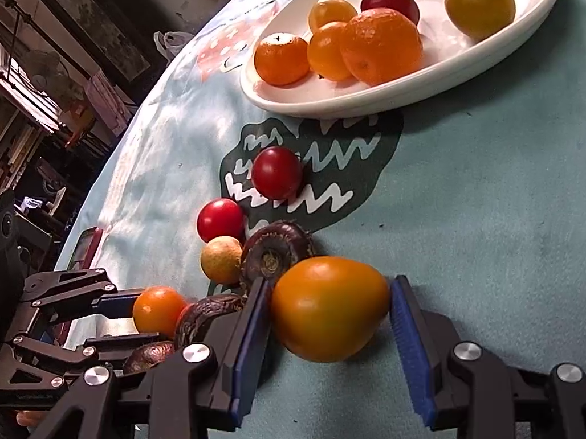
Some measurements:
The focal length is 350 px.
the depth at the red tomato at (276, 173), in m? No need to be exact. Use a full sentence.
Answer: Along the camera's viewing axis, the red tomato at (276, 173) is 0.19 m out.
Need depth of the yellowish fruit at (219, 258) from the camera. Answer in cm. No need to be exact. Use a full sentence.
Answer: The range from the camera to the yellowish fruit at (219, 258) is 18 cm.
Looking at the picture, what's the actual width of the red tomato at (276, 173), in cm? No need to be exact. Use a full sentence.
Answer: From the image, the width of the red tomato at (276, 173) is estimated at 3 cm.
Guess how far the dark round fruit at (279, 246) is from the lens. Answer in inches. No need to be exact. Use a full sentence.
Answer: The distance between the lens and the dark round fruit at (279, 246) is 6 in.
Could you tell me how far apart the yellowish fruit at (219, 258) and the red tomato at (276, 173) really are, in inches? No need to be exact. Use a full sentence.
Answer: The distance separating the yellowish fruit at (219, 258) and the red tomato at (276, 173) is roughly 2 in.
